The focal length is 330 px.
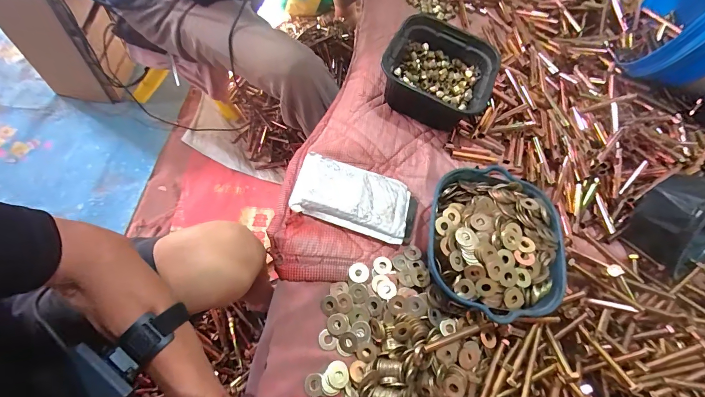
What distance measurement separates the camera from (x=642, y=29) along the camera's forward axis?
0.643 metres

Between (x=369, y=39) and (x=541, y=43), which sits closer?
(x=369, y=39)

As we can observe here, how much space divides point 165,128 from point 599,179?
42.18 inches

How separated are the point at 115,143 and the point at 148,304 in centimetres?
81.5

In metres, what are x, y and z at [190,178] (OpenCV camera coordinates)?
(-0.458, -0.055, 0.934)

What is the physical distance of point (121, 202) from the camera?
0.884m

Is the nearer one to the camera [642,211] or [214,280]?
[214,280]

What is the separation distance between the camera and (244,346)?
75.8 centimetres

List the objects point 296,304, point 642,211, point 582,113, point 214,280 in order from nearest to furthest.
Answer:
point 214,280, point 296,304, point 642,211, point 582,113

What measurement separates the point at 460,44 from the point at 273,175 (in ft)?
2.086

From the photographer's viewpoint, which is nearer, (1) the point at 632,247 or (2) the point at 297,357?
(2) the point at 297,357

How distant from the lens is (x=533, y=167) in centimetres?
54.8

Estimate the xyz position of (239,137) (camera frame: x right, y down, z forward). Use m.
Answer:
(-0.344, -0.186, 1.012)

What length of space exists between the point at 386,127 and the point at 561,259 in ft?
1.023

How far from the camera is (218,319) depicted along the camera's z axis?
77.2 cm

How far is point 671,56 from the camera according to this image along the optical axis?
1.729ft

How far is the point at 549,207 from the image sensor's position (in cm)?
47.3

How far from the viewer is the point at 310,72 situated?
64.1cm

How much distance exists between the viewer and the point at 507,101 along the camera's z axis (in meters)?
0.595

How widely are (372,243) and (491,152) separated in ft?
0.885

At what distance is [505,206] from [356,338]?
0.860 feet

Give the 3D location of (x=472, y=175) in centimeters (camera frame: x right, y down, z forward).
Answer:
(17.0, -3.3, 47.0)

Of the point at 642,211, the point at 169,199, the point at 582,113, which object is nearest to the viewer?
the point at 642,211
